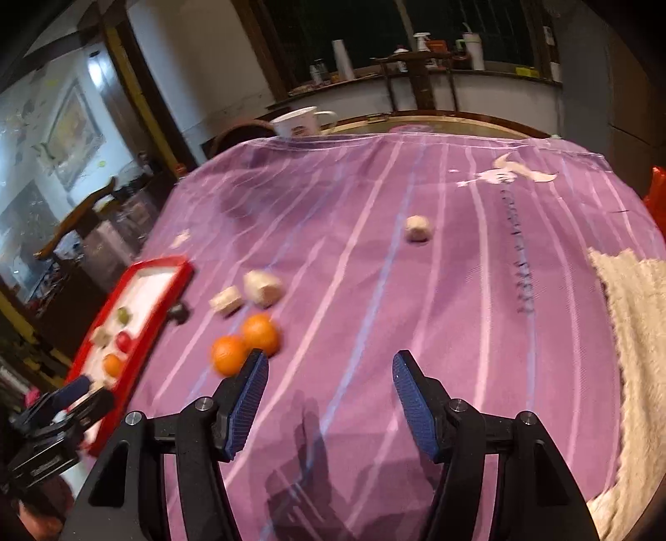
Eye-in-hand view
So how far away from us is the spot at (289, 210) in this picture (centimetres)? No need to be exact.
Answer: 35 centimeters
what's the real distance the spot at (345, 188) to the spot at (448, 182)
In centimetres, please. No need to be exact.
Answer: 14 centimeters
How far are the spot at (448, 181) and the spot at (289, 210) from each other (centimetres)? No need to be exact.
Answer: 23 centimeters
Is the gap between the camera and the spot at (448, 181) smaller than 20 centimeters? Write 1 for yes and 0 for no.
Answer: 0
